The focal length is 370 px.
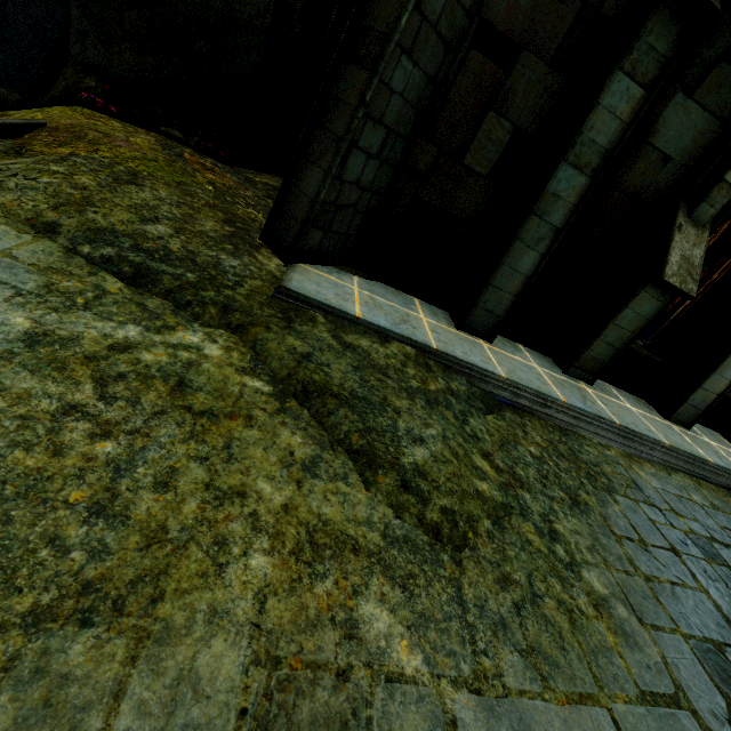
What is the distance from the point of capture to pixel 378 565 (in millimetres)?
2285

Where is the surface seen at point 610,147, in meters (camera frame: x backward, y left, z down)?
(-4.86, -3.26, -2.89)

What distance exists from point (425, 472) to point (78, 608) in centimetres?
225

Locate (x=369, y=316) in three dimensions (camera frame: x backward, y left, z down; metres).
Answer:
(-4.63, -0.05, -0.62)

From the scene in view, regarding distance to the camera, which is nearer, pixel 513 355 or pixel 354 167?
pixel 354 167

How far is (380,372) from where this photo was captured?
13.1ft

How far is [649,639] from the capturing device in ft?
9.19

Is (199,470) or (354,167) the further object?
(354,167)

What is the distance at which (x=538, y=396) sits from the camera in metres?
5.30

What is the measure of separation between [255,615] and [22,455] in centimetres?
144

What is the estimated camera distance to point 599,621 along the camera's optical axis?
2715 millimetres

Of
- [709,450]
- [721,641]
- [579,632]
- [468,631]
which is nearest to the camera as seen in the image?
[468,631]

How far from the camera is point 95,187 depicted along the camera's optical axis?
13.9 feet

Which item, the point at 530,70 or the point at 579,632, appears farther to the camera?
the point at 530,70

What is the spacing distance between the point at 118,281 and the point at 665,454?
804 centimetres

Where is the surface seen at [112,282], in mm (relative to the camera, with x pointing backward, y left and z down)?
(-3363, 2328, -762)

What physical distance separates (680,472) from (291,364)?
6.70 m

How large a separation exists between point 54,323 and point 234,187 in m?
4.47

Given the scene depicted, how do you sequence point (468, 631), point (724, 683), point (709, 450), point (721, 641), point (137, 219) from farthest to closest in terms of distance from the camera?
point (709, 450) > point (137, 219) > point (721, 641) > point (724, 683) > point (468, 631)

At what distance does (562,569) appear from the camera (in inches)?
118

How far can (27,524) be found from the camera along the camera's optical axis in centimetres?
167

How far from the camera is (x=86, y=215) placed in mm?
3795

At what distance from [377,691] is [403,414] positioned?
2.10 meters
